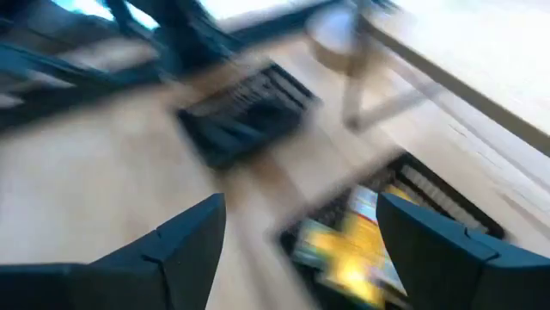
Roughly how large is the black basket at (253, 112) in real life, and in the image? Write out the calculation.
True size ≈ 14.6 cm
Opposite edges: (194, 143), (301, 83)
Size in the image = sqrt((301 - 194)^2 + (143 - 83)^2) = 123 px
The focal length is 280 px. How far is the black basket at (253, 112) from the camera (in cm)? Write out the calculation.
Distance from the camera = focal length * true size / size in the image = 280 * 14.6 / 123 = 33.2 cm
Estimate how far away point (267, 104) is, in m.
0.369
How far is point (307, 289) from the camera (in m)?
0.249
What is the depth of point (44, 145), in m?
0.394
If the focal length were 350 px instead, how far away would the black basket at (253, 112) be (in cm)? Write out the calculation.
Distance from the camera = focal length * true size / size in the image = 350 * 14.6 / 123 = 41.5 cm
